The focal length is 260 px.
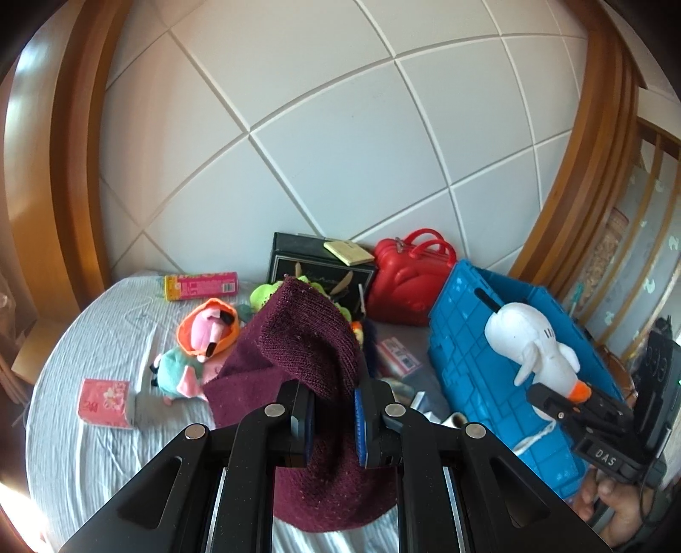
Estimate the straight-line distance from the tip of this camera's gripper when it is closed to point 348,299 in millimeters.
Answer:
603

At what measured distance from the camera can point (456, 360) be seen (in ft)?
1.798

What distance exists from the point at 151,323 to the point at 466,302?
767 millimetres

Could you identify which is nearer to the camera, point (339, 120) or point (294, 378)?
point (294, 378)

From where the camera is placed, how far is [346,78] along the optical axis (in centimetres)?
49.2

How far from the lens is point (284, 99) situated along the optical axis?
1.656 feet

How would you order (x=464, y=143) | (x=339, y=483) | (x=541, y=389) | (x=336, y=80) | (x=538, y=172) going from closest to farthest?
1. (x=339, y=483)
2. (x=541, y=389)
3. (x=336, y=80)
4. (x=464, y=143)
5. (x=538, y=172)

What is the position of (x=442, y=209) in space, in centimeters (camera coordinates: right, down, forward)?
(34.1, -26.2, 76.7)

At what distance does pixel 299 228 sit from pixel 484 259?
729mm

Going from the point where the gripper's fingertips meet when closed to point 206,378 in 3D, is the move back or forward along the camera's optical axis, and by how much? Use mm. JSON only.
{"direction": "forward", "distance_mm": 292}

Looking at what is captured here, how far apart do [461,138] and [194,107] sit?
74.1 centimetres

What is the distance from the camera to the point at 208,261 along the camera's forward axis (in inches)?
29.09

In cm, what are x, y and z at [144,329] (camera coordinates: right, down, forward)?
(-47.1, 9.6, 52.1)

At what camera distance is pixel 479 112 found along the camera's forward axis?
57.0cm

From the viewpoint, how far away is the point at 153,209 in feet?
1.956

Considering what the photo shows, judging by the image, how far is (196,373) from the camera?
41.8cm

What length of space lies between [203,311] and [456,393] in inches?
22.31

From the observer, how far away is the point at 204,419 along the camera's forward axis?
1.365 feet

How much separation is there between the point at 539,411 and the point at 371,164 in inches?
26.29

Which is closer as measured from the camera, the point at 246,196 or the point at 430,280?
the point at 246,196

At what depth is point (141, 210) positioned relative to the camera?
1.924ft

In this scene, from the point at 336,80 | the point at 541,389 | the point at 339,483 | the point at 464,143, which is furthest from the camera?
the point at 464,143

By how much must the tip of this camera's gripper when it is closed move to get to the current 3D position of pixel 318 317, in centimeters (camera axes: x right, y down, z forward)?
(-0.7, -2.4, -2.8)

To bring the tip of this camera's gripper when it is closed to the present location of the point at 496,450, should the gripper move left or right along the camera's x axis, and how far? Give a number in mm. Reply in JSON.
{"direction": "right", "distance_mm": 46}

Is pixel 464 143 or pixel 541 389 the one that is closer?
pixel 541 389

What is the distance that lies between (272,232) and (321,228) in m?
0.143

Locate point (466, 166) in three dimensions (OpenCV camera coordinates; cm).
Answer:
(40.6, -38.6, 68.3)
